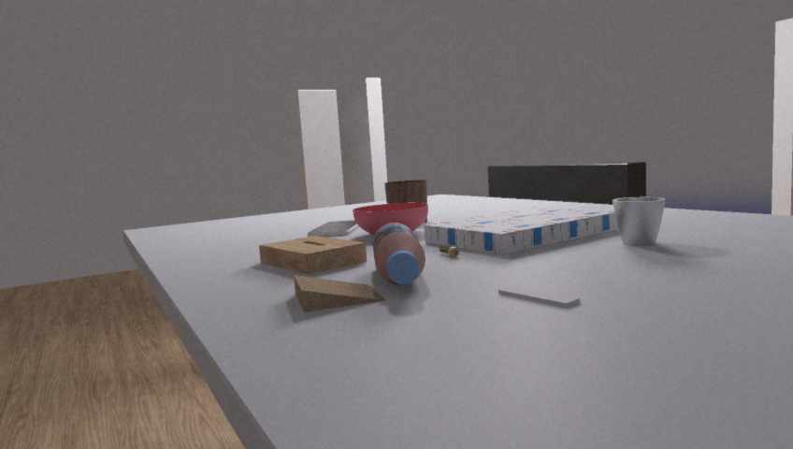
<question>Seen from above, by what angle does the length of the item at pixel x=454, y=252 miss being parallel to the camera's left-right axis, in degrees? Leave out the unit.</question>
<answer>66</answer>
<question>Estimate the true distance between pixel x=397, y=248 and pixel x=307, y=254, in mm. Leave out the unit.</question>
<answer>149</answer>
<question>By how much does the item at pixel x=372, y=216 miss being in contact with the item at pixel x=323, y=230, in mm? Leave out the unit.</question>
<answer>28</answer>
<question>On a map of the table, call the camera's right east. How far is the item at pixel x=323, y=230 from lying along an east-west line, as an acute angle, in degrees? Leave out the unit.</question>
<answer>82</answer>
